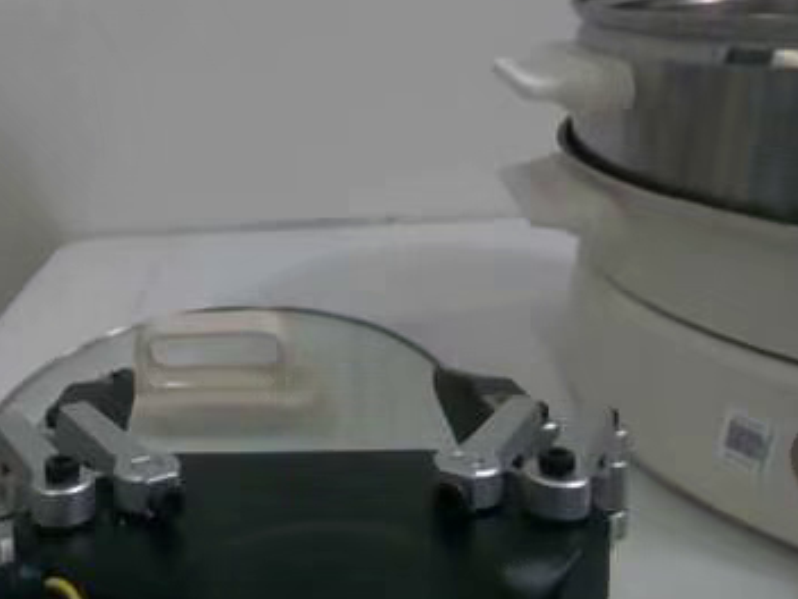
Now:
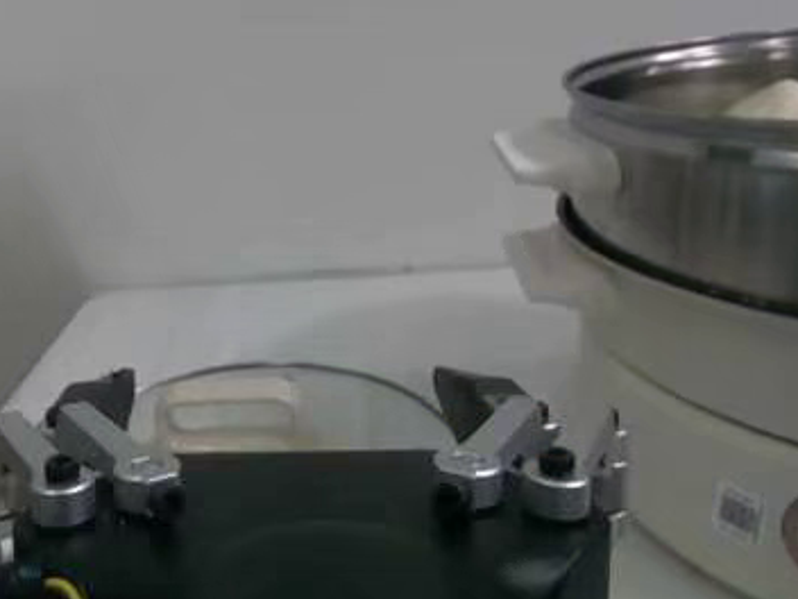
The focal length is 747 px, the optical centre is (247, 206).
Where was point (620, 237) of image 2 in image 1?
[628, 154]
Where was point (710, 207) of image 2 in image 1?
[728, 115]
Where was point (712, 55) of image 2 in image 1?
out of view
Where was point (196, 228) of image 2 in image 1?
[173, 172]
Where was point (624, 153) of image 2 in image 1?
[638, 63]
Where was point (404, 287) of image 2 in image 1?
[386, 234]
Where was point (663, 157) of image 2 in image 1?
[678, 66]
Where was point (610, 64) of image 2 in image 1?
out of view
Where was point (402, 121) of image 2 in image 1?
[388, 63]
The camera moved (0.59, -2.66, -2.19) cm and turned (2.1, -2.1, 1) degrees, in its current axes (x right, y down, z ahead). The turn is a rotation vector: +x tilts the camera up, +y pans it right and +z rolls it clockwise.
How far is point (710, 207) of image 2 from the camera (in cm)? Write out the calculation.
Same point in image 1: (728, 115)
Lens distortion: small
Without the rotation = (728, 115) rotated by (-2.1, 2.1, -1) degrees = (764, 132)
Shift in y = 132 − 207 = -75 px
Pixels from centre = 132 − 206 = -74 px
Depth = (focal length × move down − pixels from centre × move ahead) / shift = (747 × (-2.66) − (-74) × (-2.19)) / (-75) = (-1987.02 − 162.06) / (-75) = -2149.08 / (-75) = 28.7 cm
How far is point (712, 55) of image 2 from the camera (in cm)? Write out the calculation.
Same point in image 1: out of view, so can't triangulate
Depth ≈ 45.4 cm
